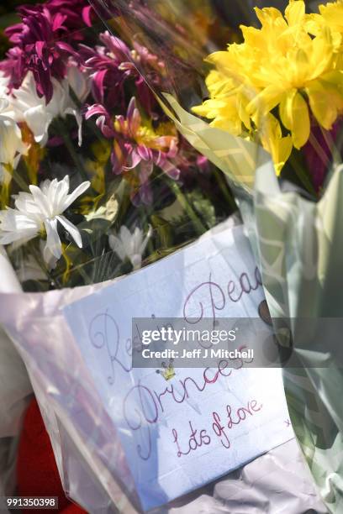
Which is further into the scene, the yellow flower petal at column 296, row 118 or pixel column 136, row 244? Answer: pixel column 136, row 244
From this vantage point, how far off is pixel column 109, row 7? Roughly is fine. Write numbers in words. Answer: sixty centimetres
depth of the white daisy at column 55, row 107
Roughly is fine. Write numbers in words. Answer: sixty-four centimetres
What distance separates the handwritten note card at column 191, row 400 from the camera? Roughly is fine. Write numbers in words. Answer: fifty-nine centimetres
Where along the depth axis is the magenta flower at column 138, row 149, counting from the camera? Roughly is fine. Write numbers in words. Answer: sixty-three centimetres
